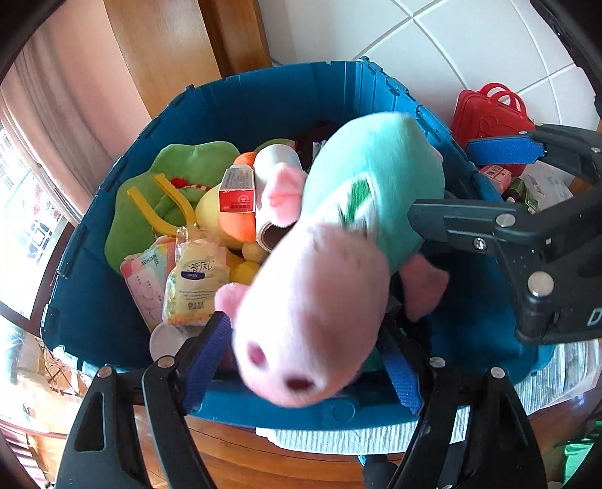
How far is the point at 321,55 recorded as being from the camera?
0.465 meters

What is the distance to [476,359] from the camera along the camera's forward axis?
11.1cm

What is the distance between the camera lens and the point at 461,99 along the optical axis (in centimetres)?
39.8

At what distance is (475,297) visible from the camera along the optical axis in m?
0.124

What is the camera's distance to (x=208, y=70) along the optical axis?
1.330 feet

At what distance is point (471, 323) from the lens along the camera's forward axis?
0.124 m

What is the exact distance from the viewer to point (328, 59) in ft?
1.569

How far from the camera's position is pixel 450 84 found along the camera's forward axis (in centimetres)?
46.8
